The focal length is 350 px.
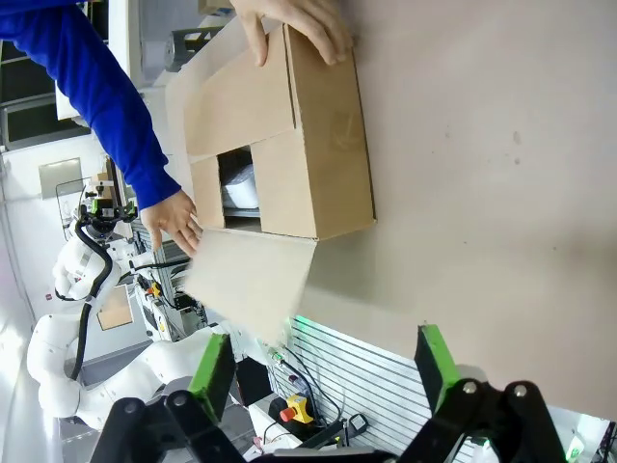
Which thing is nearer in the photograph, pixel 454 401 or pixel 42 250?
pixel 454 401

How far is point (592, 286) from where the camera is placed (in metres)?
0.247

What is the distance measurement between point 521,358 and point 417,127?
0.915 feet

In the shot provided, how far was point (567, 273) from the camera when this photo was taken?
0.267 m

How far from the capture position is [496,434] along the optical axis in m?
0.084

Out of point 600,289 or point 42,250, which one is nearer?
point 600,289

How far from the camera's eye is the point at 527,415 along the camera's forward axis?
0.077 metres

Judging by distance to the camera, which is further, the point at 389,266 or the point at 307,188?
the point at 389,266

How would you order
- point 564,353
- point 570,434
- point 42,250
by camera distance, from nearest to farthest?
1. point 564,353
2. point 570,434
3. point 42,250

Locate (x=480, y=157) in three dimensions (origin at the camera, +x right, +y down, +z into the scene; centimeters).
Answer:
(16.5, -8.0, 31.3)

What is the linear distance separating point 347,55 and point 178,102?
0.666 m

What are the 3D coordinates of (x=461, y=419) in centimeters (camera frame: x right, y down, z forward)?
(4.1, 4.9, 8.1)

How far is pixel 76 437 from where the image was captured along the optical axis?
11.289 ft

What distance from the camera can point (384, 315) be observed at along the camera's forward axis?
1.558 ft

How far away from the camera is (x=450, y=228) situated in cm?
36.1

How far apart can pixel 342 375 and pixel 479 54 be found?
76.9 cm

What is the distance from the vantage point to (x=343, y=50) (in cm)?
36.5

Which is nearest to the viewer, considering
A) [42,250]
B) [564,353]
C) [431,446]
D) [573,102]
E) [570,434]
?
[431,446]

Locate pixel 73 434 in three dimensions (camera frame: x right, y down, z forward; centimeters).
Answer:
(-329.2, 268.7, 346.3)

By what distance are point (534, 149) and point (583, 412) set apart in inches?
11.13

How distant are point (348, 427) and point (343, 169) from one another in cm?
69.2

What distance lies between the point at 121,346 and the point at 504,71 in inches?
226.14

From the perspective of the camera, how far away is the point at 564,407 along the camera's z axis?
0.280m
